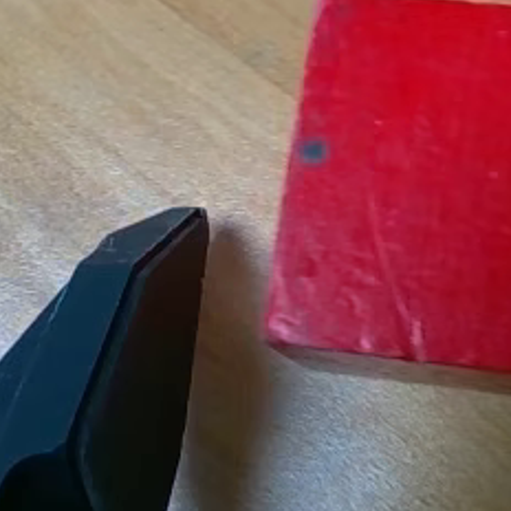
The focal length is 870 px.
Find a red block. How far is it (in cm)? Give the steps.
Pixel: (474, 183)
Endpoints: (458, 363), (501, 4)
Size in the image = sqrt((501 - 458)^2 + (363 - 4)^2) = 362 px
Real size: about 4.4 cm
Distance from the camera = focal length * real size / size in the image = 870 * 4.4 / 362 = 10.6 cm
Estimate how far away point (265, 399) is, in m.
0.131
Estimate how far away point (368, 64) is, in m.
0.105
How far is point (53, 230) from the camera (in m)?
0.141
